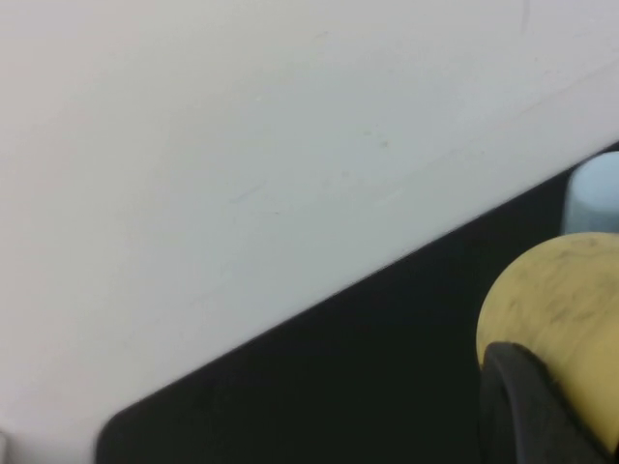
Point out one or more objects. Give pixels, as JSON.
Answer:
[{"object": "cup", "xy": [561, 301]}]

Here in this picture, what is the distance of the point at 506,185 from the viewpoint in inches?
23.07

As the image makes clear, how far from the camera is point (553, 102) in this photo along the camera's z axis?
0.543 m

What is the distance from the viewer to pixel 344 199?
0.539 meters

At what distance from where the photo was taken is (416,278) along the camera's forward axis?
1.867ft

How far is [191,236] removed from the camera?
0.514 metres

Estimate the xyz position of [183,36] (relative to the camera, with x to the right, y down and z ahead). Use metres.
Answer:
(-0.090, -0.141, 0.415)

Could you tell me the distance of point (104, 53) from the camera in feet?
1.335

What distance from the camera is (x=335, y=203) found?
0.538 metres

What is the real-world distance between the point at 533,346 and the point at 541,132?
497 mm

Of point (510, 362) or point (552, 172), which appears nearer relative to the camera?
point (510, 362)

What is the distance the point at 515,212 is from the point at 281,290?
0.792ft

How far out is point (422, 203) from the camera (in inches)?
22.37

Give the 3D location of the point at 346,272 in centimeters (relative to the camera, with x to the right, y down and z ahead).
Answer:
(3.5, 3.5, 59.2)

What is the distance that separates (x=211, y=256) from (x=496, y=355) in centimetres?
44.2

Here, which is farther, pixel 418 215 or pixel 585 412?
pixel 418 215

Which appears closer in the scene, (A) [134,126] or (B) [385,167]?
(A) [134,126]

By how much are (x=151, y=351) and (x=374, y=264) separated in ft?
0.779
